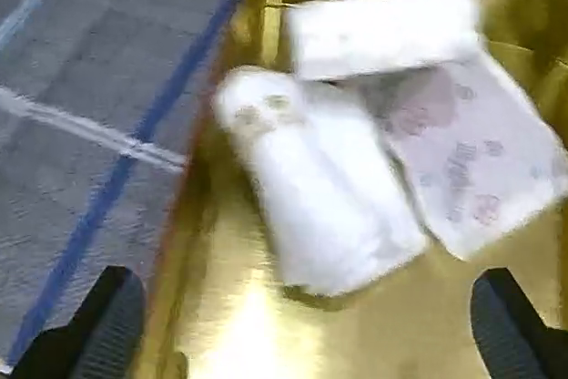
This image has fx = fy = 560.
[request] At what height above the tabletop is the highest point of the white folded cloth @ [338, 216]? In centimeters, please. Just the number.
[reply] 5.2
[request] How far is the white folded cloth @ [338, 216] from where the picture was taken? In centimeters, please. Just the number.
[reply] 17.6
